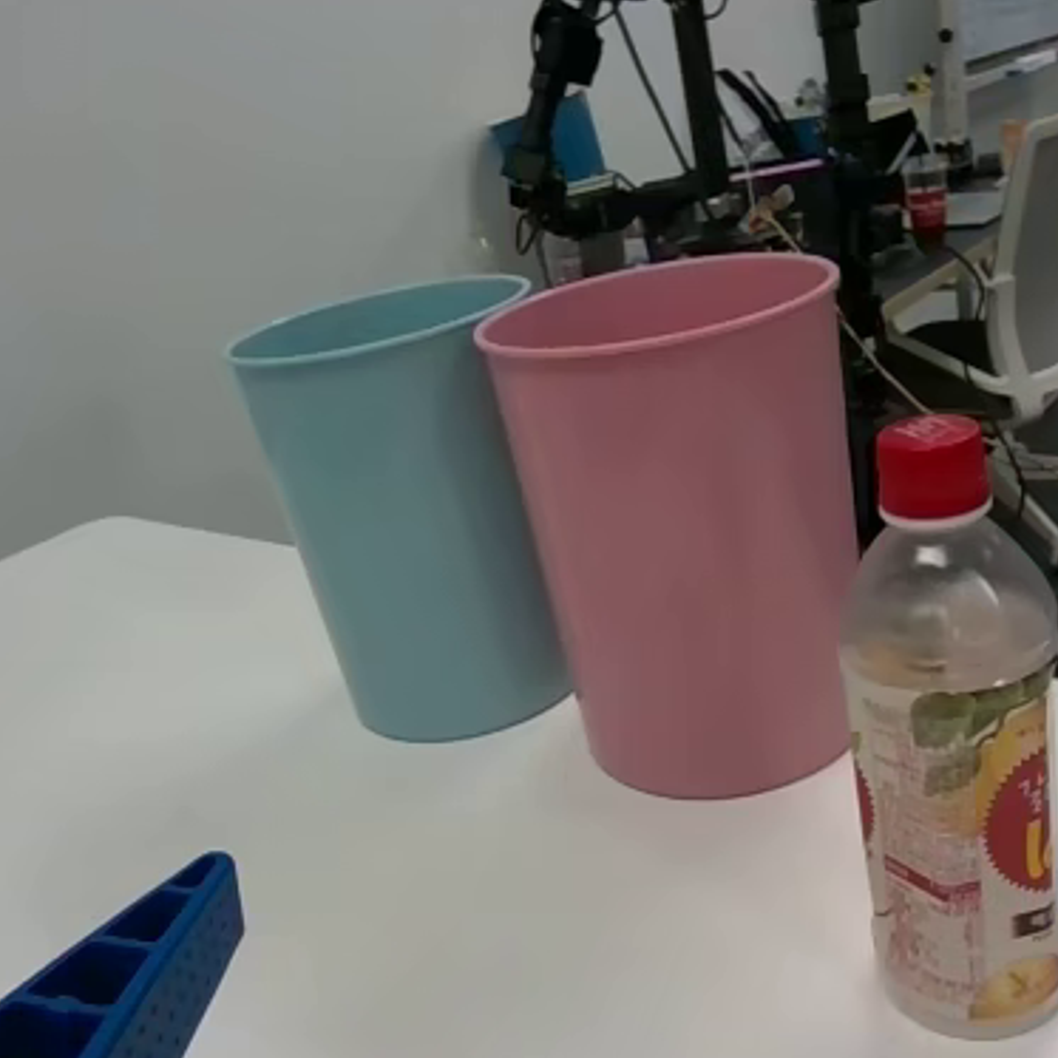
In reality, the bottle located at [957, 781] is 0.060 meters wide.
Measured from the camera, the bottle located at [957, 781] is 0.334 meters away.
